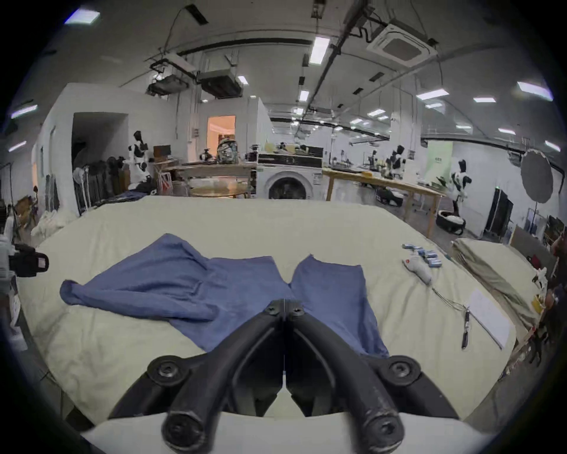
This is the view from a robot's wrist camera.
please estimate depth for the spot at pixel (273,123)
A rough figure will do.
Somewhere near 7.20 m.
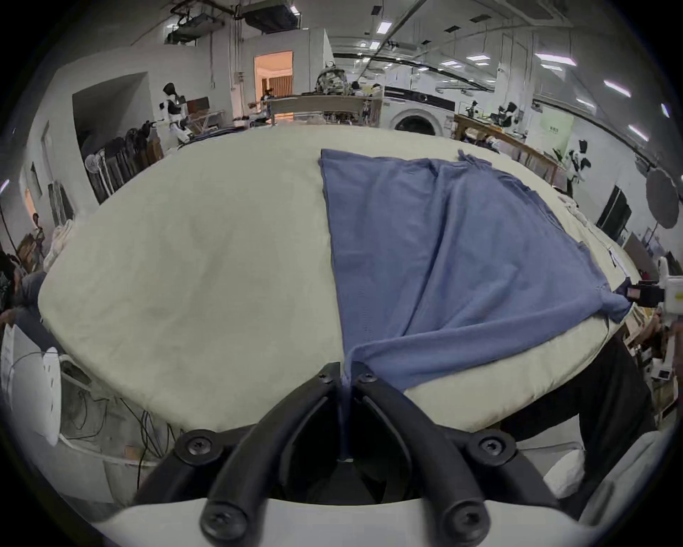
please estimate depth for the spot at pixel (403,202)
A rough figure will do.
Somewhere near 0.26 m.
